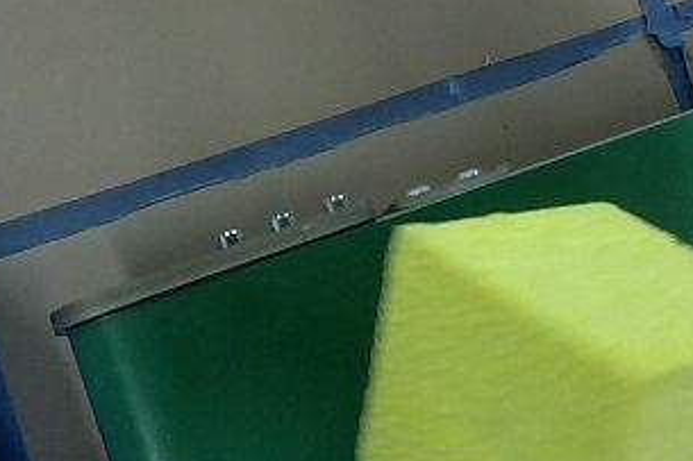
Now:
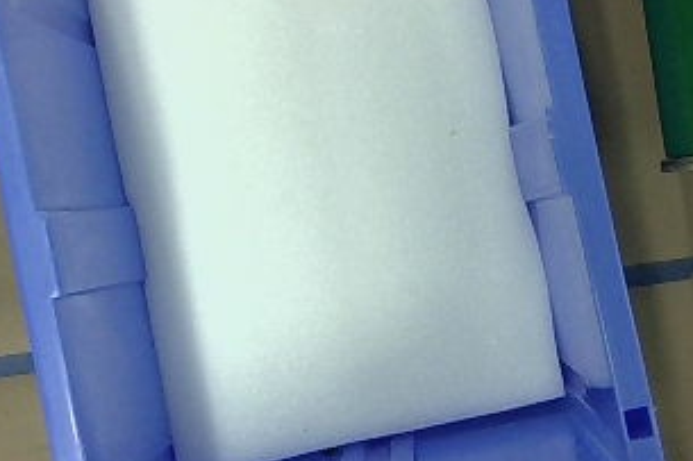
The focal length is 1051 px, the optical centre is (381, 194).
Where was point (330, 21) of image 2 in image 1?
out of view
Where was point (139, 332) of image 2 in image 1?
out of view
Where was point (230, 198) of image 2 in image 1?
out of view
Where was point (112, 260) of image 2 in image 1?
out of view
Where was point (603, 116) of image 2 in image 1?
out of view
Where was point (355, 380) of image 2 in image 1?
out of view
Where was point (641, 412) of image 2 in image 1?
out of view
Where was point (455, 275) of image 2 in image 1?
out of view
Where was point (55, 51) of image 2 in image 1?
out of view
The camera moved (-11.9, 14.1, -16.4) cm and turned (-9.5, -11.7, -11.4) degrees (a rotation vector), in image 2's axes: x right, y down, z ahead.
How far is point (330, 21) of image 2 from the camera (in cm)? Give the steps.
Match in image 1: out of view, so can't triangulate
Depth by eye ≈ 45.7 cm
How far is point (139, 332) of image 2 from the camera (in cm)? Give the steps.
Match in image 1: out of view, so can't triangulate
Depth by eye ≈ 44.0 cm
